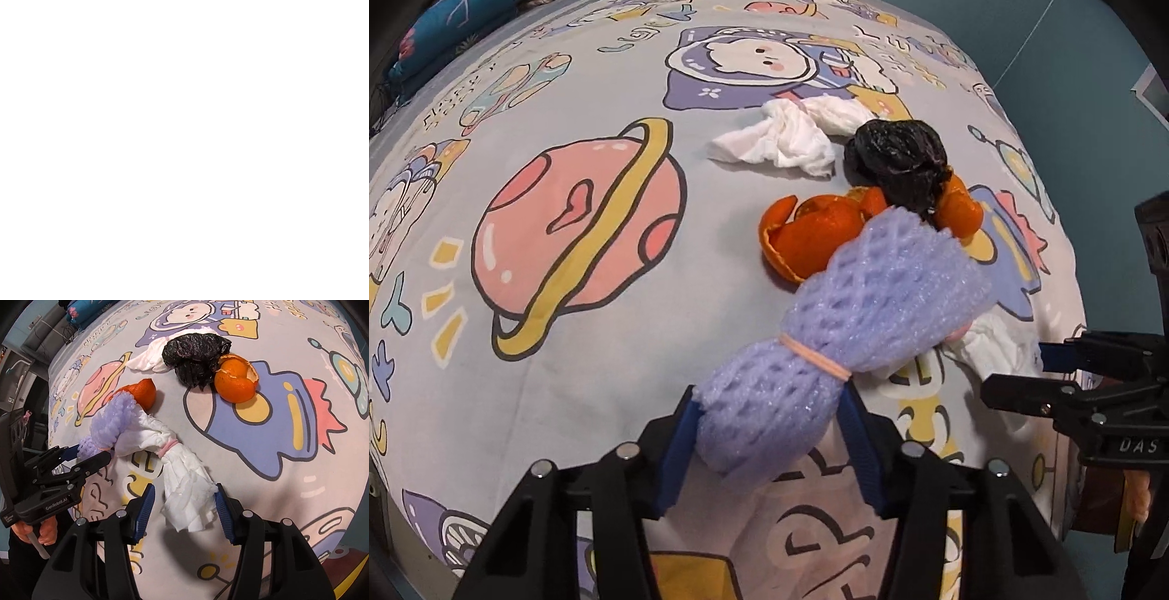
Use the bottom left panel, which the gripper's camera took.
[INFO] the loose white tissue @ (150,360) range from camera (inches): 7.1
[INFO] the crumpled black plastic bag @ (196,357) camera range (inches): 4.8
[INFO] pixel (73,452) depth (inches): 6.4
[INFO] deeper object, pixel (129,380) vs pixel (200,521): pixel (129,380)
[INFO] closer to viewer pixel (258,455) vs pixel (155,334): pixel (258,455)
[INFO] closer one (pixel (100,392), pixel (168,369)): pixel (168,369)
